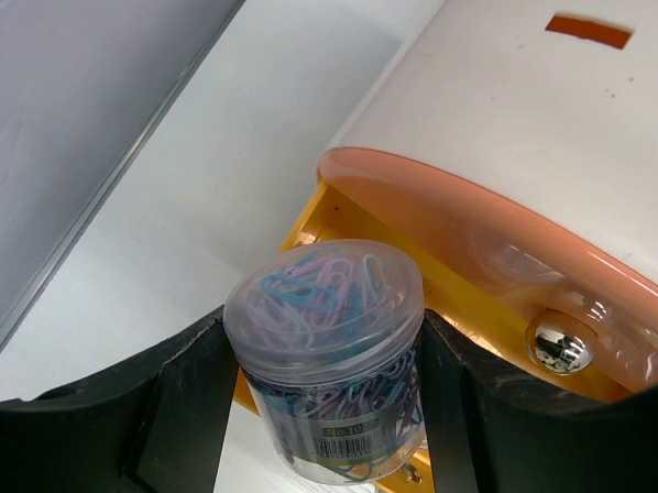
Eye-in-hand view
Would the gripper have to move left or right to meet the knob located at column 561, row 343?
Right, as far as I can tell.
